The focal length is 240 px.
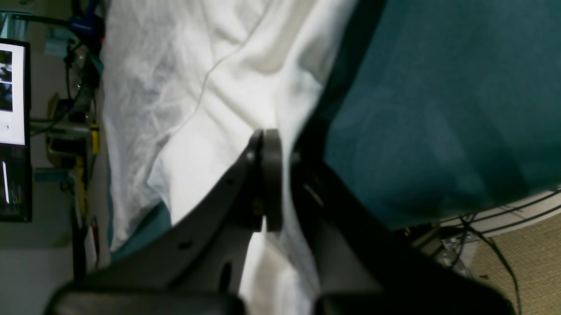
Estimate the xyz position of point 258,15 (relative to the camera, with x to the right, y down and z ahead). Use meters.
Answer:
(-0.012, -0.075, 0.127)

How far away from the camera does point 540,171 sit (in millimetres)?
62

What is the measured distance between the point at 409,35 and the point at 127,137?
0.444 m

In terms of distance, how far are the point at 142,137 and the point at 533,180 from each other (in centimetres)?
36.9

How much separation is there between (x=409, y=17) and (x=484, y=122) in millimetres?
42

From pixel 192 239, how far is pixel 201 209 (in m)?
0.012

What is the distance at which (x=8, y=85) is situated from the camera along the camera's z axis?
769 mm

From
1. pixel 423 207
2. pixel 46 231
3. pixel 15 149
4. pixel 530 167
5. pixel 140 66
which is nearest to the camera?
pixel 530 167

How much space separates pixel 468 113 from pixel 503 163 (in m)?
0.016

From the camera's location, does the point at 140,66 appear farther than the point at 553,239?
No

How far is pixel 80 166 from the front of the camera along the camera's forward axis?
1.122 meters

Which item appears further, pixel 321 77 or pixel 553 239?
pixel 553 239

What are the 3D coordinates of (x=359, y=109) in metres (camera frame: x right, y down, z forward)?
(0.031, -0.019, 0.096)

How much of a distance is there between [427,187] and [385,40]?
0.053m

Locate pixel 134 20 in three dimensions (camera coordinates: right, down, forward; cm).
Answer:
(-22.1, -20.8, 36.0)

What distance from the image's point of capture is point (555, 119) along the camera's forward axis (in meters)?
0.055

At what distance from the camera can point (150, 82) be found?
11.51 inches

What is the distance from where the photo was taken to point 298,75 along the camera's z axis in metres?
0.095

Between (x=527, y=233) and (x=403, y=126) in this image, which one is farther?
(x=527, y=233)

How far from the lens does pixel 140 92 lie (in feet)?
1.101

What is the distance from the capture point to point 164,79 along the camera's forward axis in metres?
0.252

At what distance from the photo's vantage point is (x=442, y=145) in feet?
0.243

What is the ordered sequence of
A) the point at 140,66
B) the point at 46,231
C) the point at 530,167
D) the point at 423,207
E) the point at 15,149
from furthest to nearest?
the point at 46,231 > the point at 15,149 > the point at 140,66 > the point at 423,207 > the point at 530,167
